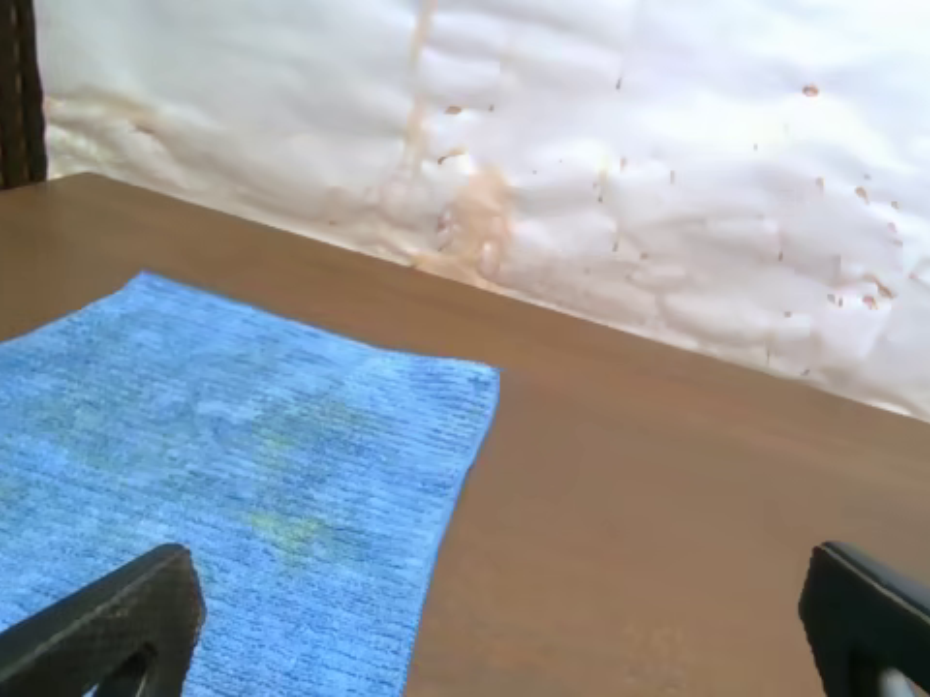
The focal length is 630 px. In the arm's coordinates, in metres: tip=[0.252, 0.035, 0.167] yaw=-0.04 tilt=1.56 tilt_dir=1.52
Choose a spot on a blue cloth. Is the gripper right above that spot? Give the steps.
Blue cloth: pixel (179, 419)
Where the gripper would land: below the image
Gap right in the image ≈ -0.157 m
Gap up in the image ≈ 0.223 m
Image right, in the arm's axes = (cos(yaw), sin(yaw)) = (cos(-0.04), sin(-0.04)) = (0.999, -0.040)
Image up, in the arm's axes = (-sin(yaw), cos(yaw)) = (0.040, 0.999)
Move = gap right × image right + gap up × image up = -0.157 × (0.999, -0.040) + 0.223 × (0.040, 0.999) = (-0.148, 0.229) m
Target = tip + move = (0.252, 0.035) + (-0.148, 0.229) = (0.104, 0.264) m
Distance to move = √((-0.148)² + 0.229²) = 0.273 m
Lined up (within 0.02 m)? 0.273 ≥ 0.02, so no
